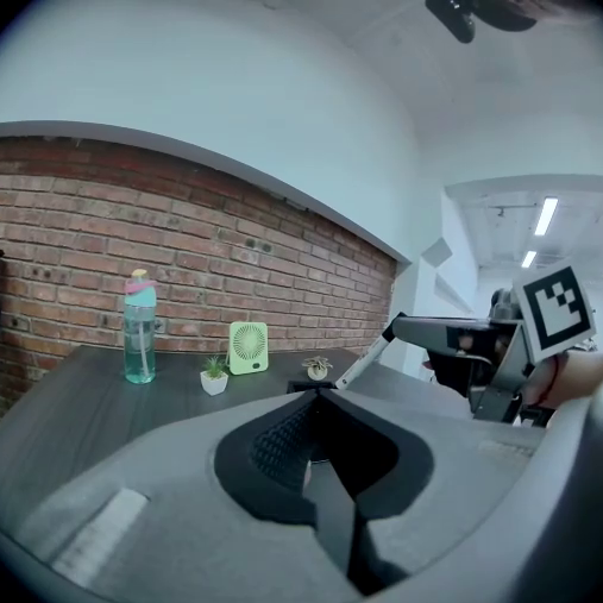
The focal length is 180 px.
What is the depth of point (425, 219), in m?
1.212
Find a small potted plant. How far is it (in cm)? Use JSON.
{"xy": [213, 377], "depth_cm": 38.2}
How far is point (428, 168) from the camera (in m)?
1.276
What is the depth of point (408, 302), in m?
1.289
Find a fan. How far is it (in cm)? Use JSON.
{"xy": [247, 339], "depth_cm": 55.0}
